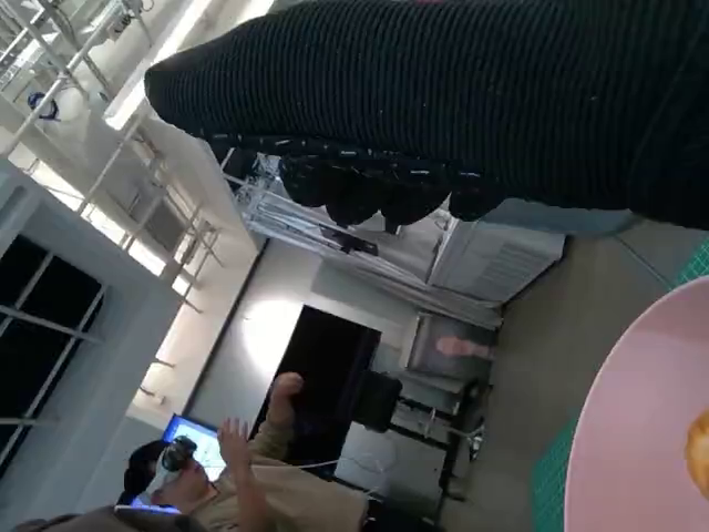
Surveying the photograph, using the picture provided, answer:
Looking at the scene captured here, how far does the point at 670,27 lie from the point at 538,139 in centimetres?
2.1

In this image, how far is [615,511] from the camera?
0.235 metres

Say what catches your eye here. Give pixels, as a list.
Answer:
- person (299, 494)

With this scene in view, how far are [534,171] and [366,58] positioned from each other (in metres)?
0.036

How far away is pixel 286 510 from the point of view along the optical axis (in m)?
1.242

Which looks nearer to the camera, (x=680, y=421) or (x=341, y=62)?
(x=341, y=62)

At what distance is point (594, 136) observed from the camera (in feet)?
0.223

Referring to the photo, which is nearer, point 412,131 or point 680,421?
point 412,131

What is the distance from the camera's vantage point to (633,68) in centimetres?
6.3

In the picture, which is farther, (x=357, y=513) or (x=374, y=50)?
(x=357, y=513)

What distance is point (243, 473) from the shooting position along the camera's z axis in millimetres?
1185

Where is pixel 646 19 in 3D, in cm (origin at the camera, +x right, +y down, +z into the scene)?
(4.1, -3.4, 6.2)

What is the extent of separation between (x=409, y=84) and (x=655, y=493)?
0.857 ft

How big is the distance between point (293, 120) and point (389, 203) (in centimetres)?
6.2

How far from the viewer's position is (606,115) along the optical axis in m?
0.066

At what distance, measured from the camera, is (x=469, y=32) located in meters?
0.075

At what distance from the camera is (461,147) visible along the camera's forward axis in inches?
3.08

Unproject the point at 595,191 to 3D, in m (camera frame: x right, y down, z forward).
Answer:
(0.040, -0.012, 0.073)
